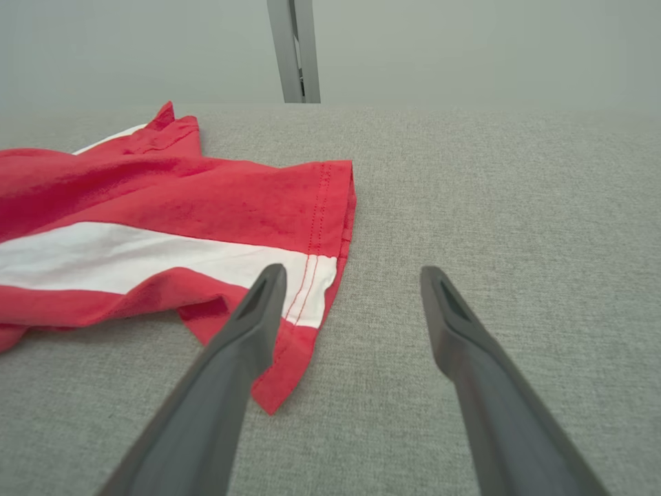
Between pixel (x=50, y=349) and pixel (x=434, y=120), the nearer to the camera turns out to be pixel (x=50, y=349).
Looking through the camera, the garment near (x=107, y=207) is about 186 millimetres away.
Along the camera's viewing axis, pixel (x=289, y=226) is 193 millimetres out.
